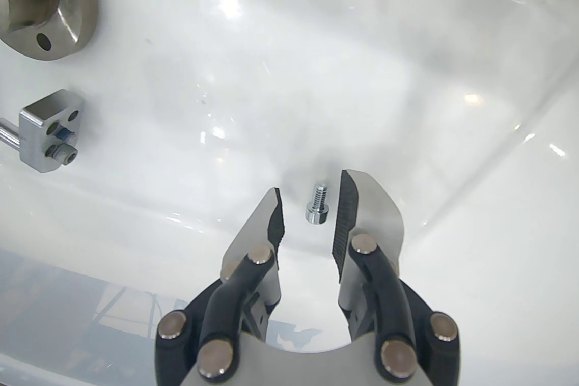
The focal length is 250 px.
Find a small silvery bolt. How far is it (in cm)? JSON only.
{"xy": [316, 204], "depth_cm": 14.4}
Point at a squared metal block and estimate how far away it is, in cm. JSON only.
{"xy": [52, 129], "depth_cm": 10.3}
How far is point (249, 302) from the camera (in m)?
0.074
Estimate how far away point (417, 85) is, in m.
0.102
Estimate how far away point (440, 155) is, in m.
0.123
